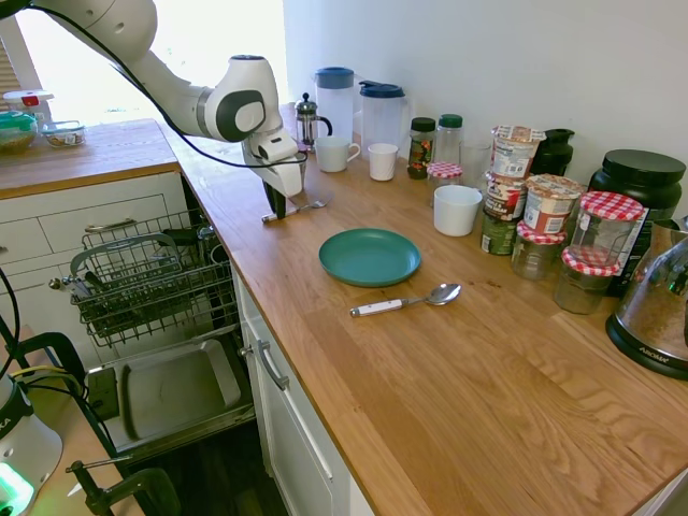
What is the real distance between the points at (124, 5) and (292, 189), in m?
0.404
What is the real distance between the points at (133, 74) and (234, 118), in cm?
16.2
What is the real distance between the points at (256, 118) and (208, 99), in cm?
8.5
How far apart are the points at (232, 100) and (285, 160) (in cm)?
15.4
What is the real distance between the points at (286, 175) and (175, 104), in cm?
22.8
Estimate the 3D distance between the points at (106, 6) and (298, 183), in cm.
41.8
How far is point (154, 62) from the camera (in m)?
0.680
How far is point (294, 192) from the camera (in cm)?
83.8
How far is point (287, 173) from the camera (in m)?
0.813
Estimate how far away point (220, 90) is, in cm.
70.3
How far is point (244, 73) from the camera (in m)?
0.726
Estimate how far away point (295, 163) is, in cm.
81.7
